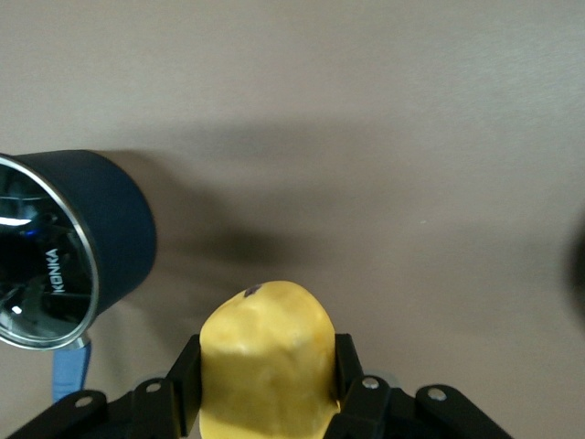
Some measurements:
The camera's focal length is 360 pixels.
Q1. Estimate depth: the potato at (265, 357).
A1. Approx. 124 millimeters.

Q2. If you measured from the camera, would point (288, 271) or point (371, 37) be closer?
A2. Point (371, 37).

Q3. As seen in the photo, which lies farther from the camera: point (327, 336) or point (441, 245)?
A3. Point (441, 245).

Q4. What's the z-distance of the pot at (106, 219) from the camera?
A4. Approx. 288 millimeters.

